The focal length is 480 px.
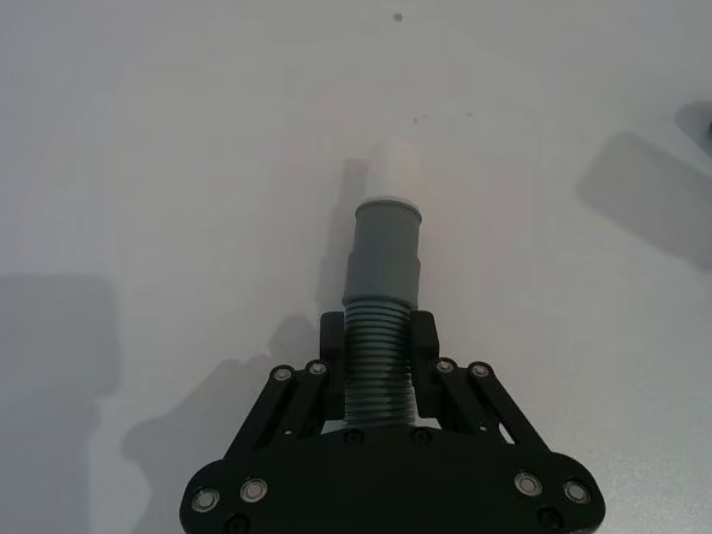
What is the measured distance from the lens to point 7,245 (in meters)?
0.19

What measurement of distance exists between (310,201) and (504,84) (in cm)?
12.7

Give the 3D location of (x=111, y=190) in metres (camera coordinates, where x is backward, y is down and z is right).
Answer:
(-0.201, -0.032, -0.104)

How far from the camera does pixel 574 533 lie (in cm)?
9.2

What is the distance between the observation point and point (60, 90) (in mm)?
216

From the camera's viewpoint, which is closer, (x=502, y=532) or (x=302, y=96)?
(x=502, y=532)

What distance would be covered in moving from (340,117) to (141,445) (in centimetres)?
16.5

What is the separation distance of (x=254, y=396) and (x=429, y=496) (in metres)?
0.10

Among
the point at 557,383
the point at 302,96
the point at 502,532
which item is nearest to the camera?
the point at 502,532

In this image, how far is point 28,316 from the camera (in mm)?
178

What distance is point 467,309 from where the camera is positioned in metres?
0.20

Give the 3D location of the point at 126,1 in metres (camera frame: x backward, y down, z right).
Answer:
(-0.240, -0.134, -0.116)

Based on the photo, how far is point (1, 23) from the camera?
0.748 ft

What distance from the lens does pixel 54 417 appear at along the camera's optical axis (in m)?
0.17

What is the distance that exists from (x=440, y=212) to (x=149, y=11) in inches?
7.02

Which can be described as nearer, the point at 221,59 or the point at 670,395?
the point at 670,395

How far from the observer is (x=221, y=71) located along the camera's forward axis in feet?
0.76

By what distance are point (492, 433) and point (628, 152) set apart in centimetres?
19.3

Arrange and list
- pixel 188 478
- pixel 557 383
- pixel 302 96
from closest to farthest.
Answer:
pixel 188 478 → pixel 557 383 → pixel 302 96

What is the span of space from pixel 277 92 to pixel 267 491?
0.19 m

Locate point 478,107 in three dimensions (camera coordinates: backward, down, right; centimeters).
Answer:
(-24.4, -8.2, 6.3)

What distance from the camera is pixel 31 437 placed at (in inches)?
6.48
